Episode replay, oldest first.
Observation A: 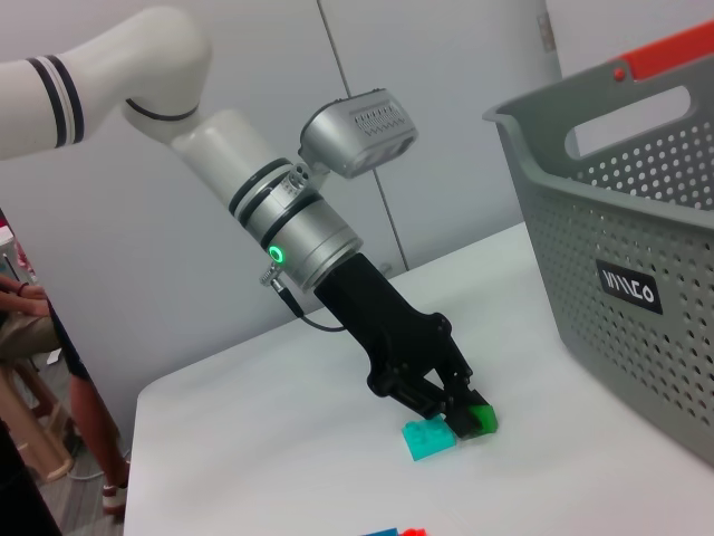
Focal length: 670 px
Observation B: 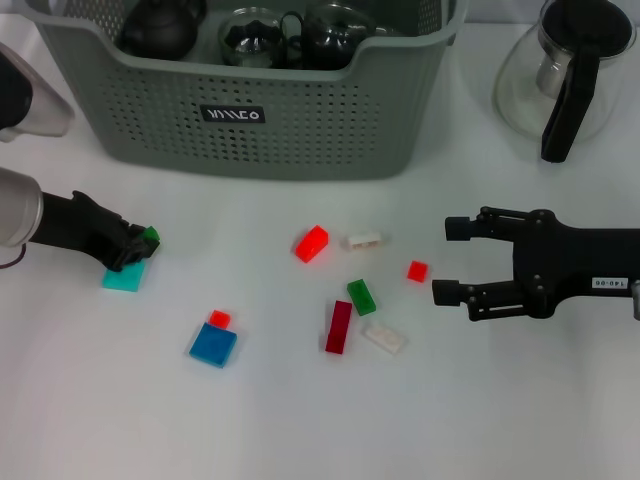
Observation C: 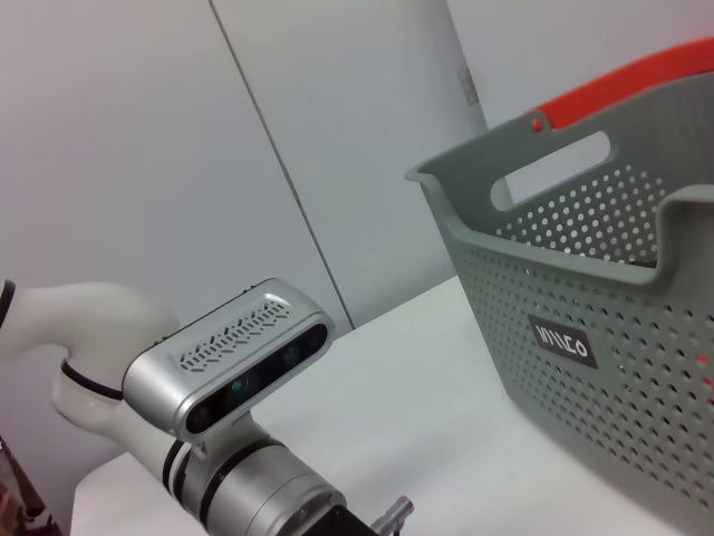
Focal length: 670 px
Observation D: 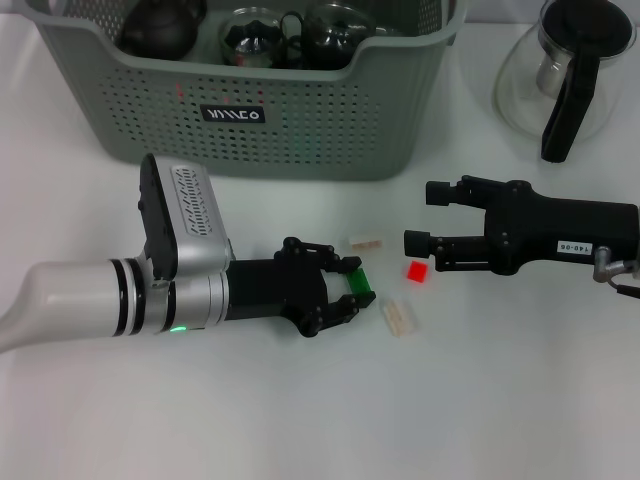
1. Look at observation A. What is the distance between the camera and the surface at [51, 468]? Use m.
2.473 meters.
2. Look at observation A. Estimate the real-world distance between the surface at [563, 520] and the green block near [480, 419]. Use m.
That's roughly 0.105 meters.
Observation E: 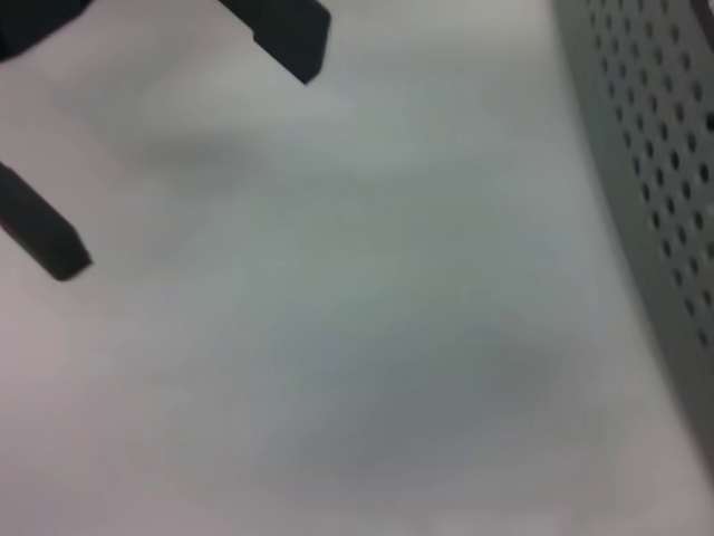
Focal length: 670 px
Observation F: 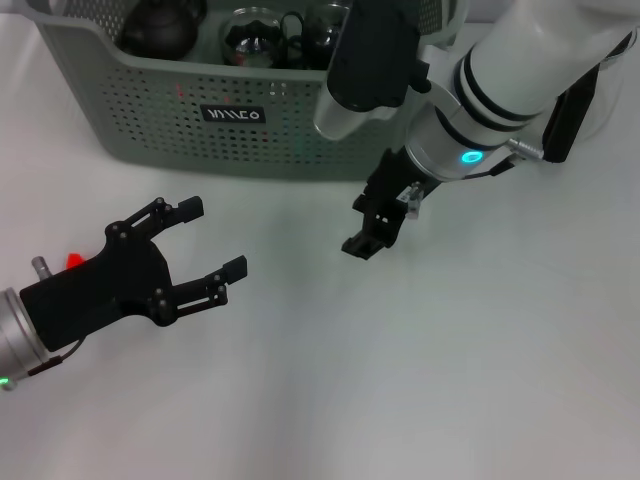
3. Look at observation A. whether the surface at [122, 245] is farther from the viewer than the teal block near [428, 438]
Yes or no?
yes
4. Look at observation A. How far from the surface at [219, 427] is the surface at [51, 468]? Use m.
I'd say 2.169 meters.
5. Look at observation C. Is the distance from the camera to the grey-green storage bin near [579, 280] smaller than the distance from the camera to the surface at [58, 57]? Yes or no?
yes
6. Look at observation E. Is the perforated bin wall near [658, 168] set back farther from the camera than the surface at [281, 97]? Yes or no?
no
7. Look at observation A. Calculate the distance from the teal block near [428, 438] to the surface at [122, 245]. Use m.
I get 0.474 meters.
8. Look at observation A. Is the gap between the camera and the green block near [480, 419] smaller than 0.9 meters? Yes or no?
yes
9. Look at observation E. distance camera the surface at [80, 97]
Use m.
About 0.285 meters.
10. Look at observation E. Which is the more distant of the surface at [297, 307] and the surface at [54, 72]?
The surface at [54, 72] is deeper.
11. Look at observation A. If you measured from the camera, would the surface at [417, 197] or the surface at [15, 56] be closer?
The surface at [15, 56] is nearer.
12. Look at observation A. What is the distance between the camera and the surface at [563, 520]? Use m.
About 0.378 meters from the camera.
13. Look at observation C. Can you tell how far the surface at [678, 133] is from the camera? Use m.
Its depth is about 0.553 meters.
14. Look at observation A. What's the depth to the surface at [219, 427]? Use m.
Depth: 0.632 meters.
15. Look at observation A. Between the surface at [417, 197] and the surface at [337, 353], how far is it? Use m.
0.268 meters
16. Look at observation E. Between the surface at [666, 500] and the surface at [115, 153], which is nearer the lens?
That would be the surface at [666, 500].
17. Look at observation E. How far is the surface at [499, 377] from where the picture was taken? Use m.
Roughly 0.241 meters from the viewpoint.
